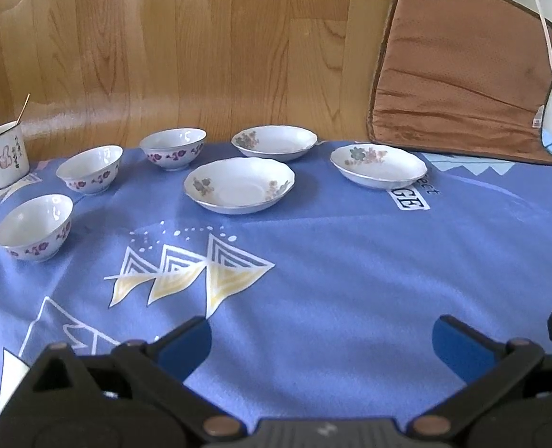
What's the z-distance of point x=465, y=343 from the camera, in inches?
It's roughly 4.0 in from the lens.
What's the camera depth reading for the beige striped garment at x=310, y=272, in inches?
I don't see any beige striped garment in this image.
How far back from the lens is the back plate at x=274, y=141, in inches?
I'd estimate 20.0 in.
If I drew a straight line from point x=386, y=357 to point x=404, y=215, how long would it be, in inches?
Looks like 6.9 in.
